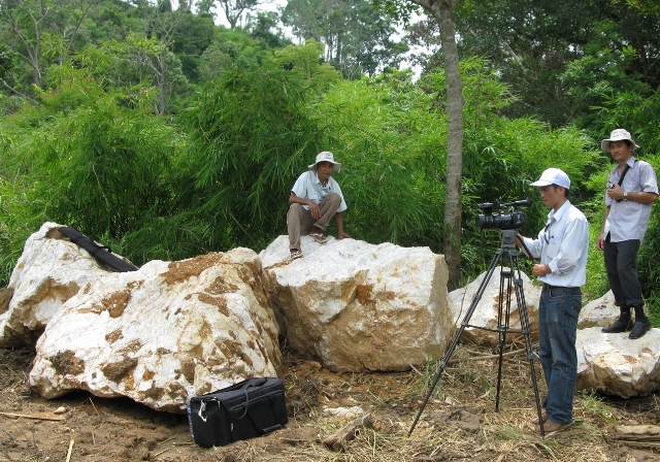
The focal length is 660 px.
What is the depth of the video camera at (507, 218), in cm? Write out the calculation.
Opposite edges: (477, 206), (531, 204)
Physical size ≈ 27.4 cm
Size in the image = sqrt((531 - 477)^2 + (206 - 204)^2) = 54 px
Distance = focal length * physical size / size in the image = 660 * 27.4 / 54 = 334.9 cm
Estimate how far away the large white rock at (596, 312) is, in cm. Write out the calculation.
Opposite edges: (577, 327), (615, 304)
Physical size ≈ 32.6 cm
Size in the image = sqrt((615 - 577)^2 + (327 - 304)^2) = 44 px
Distance = focal length * physical size / size in the image = 660 * 32.6 / 44 = 489.0 cm
